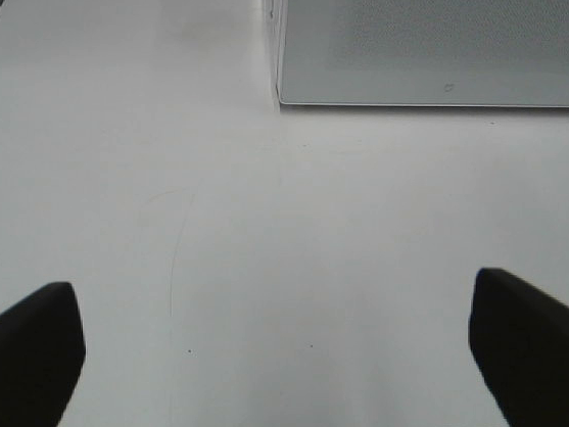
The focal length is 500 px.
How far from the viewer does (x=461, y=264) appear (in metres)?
0.431

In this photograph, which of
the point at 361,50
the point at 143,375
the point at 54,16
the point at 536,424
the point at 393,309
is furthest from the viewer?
the point at 54,16

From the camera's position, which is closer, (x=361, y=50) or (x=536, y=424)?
(x=536, y=424)

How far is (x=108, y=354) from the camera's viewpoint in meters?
0.372

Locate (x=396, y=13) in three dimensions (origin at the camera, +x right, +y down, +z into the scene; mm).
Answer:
(102, -181, 454)

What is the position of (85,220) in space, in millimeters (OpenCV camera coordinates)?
(-176, 6, 446)

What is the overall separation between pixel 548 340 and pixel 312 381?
0.290m

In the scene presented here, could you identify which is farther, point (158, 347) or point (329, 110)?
point (329, 110)

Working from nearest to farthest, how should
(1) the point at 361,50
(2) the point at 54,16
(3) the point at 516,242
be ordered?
(3) the point at 516,242
(1) the point at 361,50
(2) the point at 54,16

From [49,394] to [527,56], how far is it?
51.8cm

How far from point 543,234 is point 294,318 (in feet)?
0.776

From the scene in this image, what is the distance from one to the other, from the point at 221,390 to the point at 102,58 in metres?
0.425

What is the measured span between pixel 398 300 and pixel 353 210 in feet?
0.310

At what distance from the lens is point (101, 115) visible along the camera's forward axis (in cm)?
53.2

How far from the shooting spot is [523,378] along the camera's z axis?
103 mm

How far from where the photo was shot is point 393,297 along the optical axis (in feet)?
1.343

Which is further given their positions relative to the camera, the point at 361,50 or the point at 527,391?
the point at 361,50

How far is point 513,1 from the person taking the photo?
1.474 ft

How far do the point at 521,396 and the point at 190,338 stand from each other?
1.006 ft

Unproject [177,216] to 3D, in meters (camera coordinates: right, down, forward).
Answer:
(-0.096, 0.002, 0.452)

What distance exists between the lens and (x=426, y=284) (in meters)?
0.418

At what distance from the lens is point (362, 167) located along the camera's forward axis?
0.497 meters

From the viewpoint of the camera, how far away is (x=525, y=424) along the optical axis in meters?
0.103
